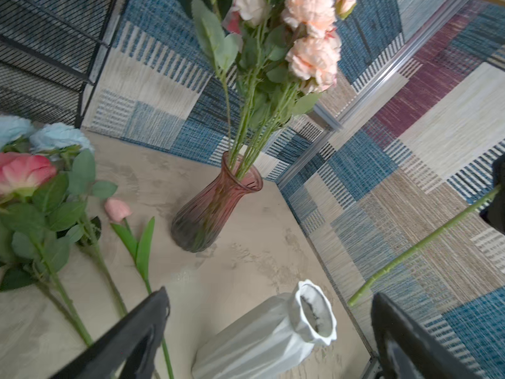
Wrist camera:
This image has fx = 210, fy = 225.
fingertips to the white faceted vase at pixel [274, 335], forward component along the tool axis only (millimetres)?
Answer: 87
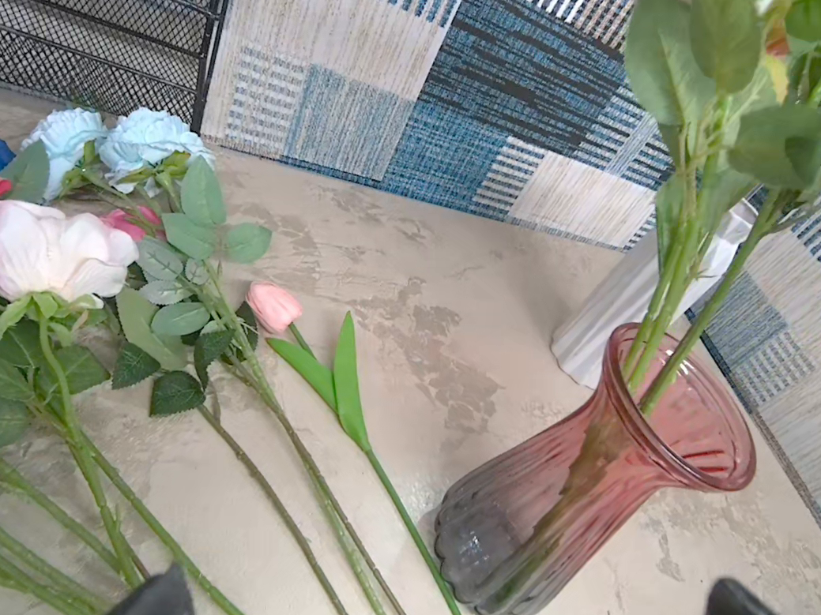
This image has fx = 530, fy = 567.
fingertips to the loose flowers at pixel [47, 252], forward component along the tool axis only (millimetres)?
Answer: 229
